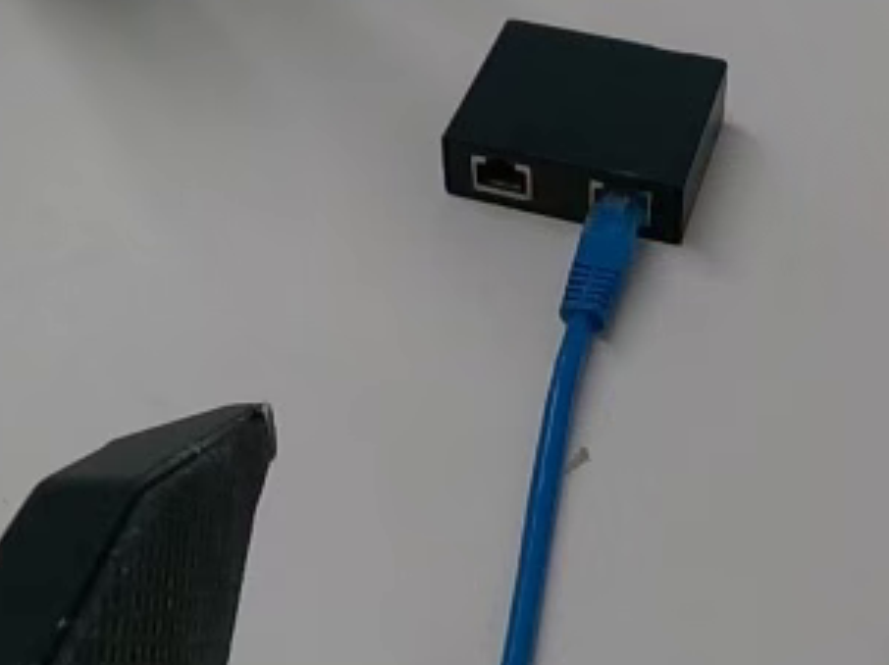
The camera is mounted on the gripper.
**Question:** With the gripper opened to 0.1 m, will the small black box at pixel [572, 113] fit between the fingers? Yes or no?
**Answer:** Yes

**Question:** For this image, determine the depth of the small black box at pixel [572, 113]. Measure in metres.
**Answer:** 0.256

